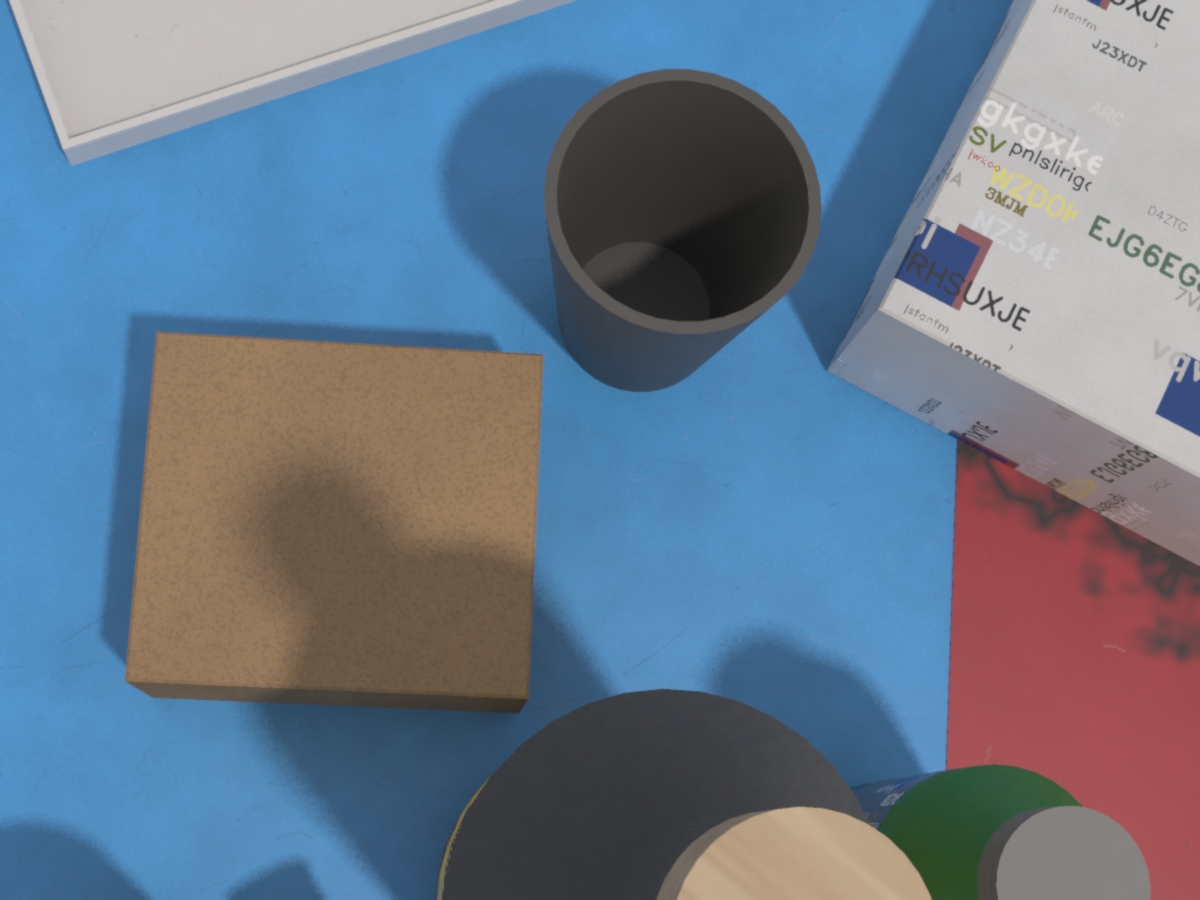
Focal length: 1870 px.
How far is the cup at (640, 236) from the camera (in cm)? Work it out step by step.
Physical size: about 7.6 cm
Opposite edges: (556, 307), (784, 116)
Size in pixels = sqrt((784 - 556)^2 + (307 - 116)^2) = 297 px
Depth = focal length * physical size / size in pixels = 1870 * 7.6 / 297 = 47.9 cm
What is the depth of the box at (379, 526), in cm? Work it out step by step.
Physical size: about 9.7 cm
Opposite edges: (140, 513), (535, 536)
Size in pixels = sqrt((535 - 140)^2 + (536 - 513)^2) = 396 px
Depth = focal length * physical size / size in pixels = 1870 * 9.7 / 396 = 45.8 cm
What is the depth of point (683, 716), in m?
0.31
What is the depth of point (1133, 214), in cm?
48.3
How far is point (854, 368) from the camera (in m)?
0.52
